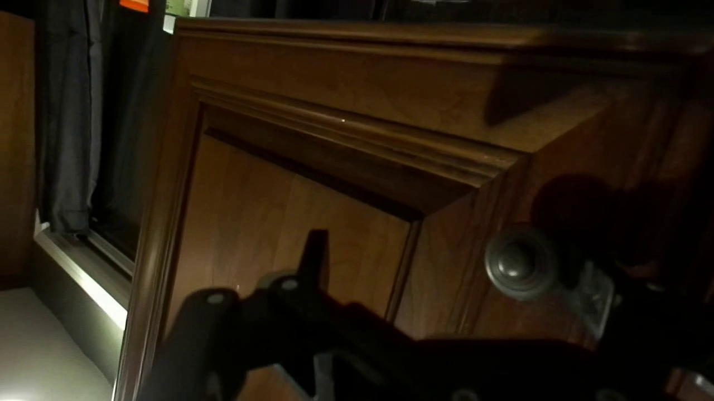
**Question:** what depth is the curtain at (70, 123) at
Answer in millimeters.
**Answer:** Its depth is about 1490 mm.

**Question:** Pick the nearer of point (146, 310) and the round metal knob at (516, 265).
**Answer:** the round metal knob at (516, 265)

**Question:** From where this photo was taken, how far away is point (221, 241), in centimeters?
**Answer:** It's about 37.9 cm away.

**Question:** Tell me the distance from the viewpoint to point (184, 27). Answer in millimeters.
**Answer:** It's 411 mm away.

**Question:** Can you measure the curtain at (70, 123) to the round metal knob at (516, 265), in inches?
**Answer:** Around 69.4 in.

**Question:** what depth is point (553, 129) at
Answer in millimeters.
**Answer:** That's 192 mm.

